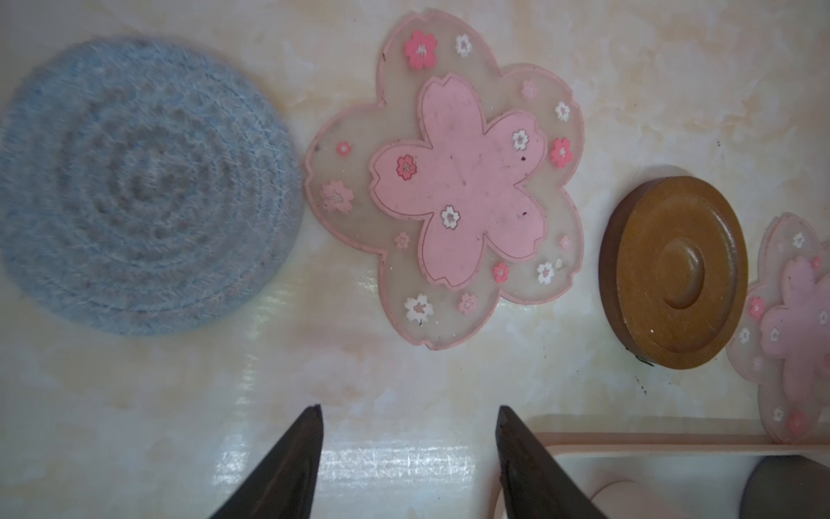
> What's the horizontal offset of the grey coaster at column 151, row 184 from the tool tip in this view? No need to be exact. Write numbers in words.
left ten centimetres
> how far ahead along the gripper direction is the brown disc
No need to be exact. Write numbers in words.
ten centimetres
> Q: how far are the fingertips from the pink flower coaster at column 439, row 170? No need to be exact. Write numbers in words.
eleven centimetres
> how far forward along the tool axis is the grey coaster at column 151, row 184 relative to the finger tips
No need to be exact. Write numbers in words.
five centimetres
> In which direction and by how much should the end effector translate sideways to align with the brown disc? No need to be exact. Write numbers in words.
right sixteen centimetres
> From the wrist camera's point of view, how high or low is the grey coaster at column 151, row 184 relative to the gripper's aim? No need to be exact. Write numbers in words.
up six centimetres
